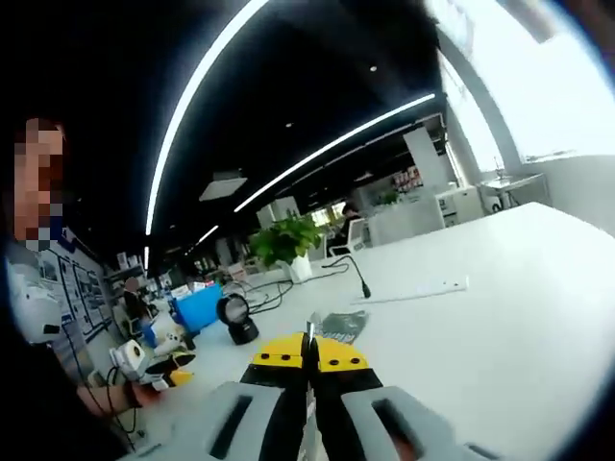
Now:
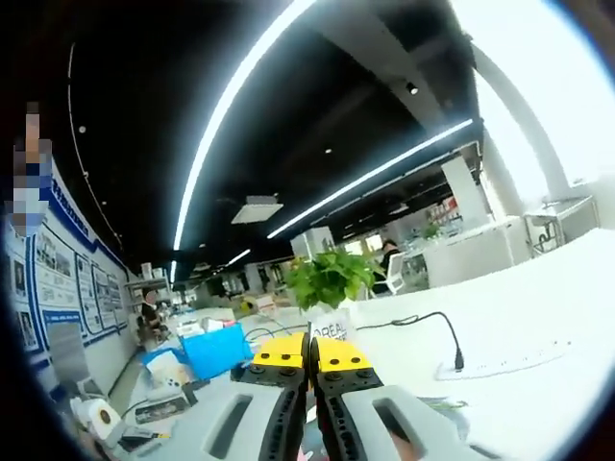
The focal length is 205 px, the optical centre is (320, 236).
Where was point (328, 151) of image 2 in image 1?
[288, 125]
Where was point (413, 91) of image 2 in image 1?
[372, 69]
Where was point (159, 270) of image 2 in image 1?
[134, 258]
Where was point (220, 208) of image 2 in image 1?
[188, 188]
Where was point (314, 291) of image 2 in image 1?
[273, 253]
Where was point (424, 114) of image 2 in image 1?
[385, 89]
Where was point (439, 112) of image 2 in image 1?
[401, 88]
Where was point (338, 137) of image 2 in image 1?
[299, 113]
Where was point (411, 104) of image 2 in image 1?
[372, 80]
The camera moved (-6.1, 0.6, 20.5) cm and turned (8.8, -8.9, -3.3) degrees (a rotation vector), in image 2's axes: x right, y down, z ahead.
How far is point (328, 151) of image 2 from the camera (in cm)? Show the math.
In image 1: (288, 125)
Lens distortion: too large to triangulate
Depth by eye ~ 302.2 cm
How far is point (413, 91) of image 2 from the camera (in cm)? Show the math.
In image 1: (372, 69)
Lens distortion: too large to triangulate
Depth by eye ~ 186.6 cm
